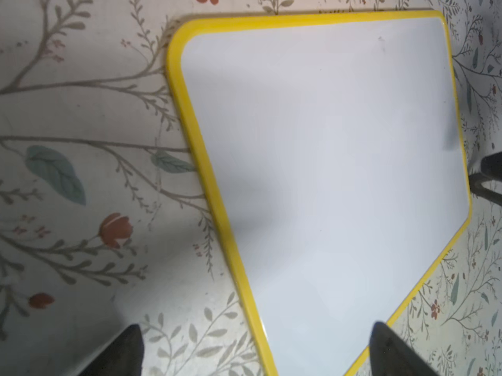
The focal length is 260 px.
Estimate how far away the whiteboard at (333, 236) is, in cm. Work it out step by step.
Real size ≈ 21.7 cm
Opposite edges: (302, 16), (352, 364)
Apparent size = √((352 − 302)² + (364 − 16)²) = 352 px
Depth = focal length × real size / apparent size = 260 × 21.7 / 352 = 16.0 cm
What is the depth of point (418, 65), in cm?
23.7
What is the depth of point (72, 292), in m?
0.093
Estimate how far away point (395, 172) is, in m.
0.214
